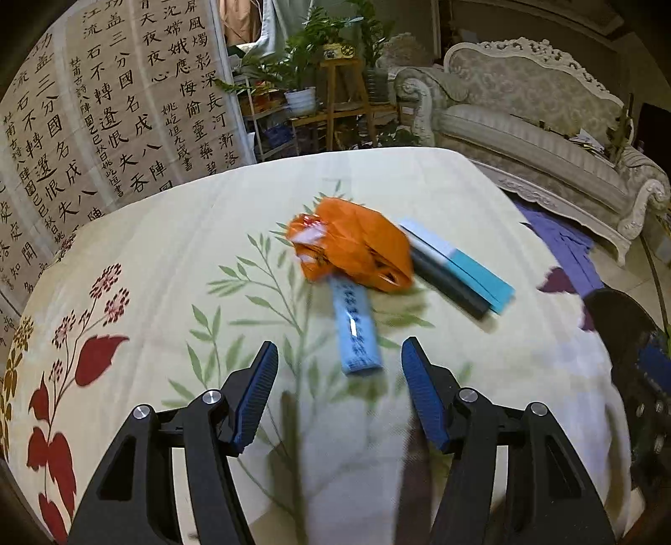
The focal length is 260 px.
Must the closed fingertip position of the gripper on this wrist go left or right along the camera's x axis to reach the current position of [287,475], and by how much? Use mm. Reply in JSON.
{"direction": "left", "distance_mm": 24}

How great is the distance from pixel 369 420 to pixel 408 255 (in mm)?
94

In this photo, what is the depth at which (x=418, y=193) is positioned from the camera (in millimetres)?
233

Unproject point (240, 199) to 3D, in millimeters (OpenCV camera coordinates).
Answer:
(-111, -92, 263)

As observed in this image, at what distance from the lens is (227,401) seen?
0.07 meters

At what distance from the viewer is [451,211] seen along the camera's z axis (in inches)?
8.27

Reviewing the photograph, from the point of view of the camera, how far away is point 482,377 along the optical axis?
11.6cm

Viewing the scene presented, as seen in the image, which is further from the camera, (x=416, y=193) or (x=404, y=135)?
(x=404, y=135)

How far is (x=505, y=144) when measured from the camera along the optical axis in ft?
3.45

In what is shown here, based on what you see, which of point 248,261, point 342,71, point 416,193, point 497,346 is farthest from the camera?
point 342,71

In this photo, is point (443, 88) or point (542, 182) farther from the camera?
point (443, 88)

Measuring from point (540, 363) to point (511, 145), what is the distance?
57.90 inches

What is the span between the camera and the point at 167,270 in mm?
199

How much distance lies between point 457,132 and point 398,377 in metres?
1.58

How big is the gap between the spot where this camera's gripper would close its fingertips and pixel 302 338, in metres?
0.03

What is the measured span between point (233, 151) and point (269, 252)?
1.02 metres

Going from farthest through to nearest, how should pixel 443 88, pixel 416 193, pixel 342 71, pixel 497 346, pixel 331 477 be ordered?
pixel 443 88 > pixel 342 71 > pixel 416 193 > pixel 497 346 > pixel 331 477

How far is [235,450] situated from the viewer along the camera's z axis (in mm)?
60

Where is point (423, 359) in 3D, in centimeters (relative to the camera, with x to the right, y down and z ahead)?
(3.4, 3.1, 9.8)

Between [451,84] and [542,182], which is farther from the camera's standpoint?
[451,84]

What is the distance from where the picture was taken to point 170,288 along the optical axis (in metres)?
0.18

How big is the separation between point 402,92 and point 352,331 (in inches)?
67.69

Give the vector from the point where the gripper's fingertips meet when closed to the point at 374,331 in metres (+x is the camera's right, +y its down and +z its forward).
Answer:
(0.019, -0.008, 0.004)

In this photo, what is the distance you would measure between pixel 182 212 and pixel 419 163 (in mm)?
298

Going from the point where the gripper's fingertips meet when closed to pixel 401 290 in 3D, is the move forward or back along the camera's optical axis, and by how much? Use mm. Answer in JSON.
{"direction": "forward", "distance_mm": 30}

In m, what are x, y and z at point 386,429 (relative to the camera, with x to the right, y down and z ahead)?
(0.022, 0.071, 0.107)

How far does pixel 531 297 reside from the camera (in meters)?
0.14
